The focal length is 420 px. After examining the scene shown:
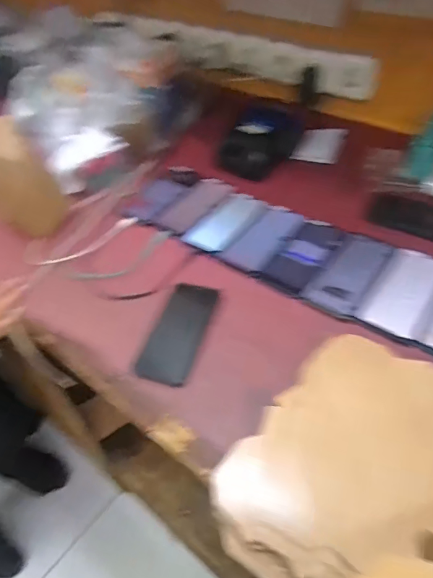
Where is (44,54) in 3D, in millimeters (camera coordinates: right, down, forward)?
(-450, -611, 1093)

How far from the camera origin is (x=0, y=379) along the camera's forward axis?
3.889ft

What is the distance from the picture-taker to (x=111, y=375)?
1.799 ft

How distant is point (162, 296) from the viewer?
2.071ft

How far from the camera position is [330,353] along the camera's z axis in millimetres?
506

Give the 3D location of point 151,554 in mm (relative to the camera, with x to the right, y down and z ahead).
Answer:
(-180, 730, 1154)

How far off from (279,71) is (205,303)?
598 mm

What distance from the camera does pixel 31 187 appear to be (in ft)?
2.310

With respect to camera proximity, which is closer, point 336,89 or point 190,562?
point 336,89

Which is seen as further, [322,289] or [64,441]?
[64,441]

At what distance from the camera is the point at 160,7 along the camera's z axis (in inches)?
40.86

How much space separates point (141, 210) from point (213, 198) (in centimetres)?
13.5

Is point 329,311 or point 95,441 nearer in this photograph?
point 329,311

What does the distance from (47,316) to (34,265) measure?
0.110 metres

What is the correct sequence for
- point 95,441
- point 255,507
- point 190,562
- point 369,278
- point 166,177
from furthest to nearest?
1. point 190,562
2. point 95,441
3. point 166,177
4. point 369,278
5. point 255,507

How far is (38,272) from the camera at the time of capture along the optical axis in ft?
2.191

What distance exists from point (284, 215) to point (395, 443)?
1.335 ft

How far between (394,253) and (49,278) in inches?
21.13

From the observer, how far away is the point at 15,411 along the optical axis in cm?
120.7

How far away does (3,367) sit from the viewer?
1135 mm

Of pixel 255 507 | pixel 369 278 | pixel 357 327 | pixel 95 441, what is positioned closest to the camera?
pixel 255 507

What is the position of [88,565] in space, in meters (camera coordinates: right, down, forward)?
(-0.345, 0.746, 1.131)

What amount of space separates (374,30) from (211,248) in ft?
1.765
